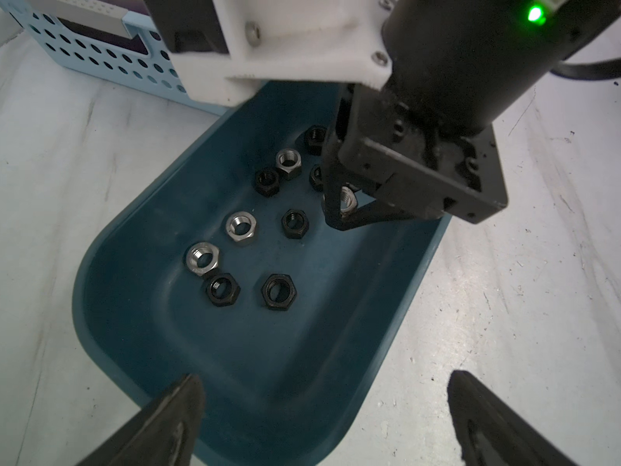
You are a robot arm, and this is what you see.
* **left or right from the jaws to the dark teal plastic storage box seen at (x=122, y=319):** left
* **the dark teal plastic storage box seen at (x=122, y=319) ahead of fingertips along the gripper's axis (mm):** 51
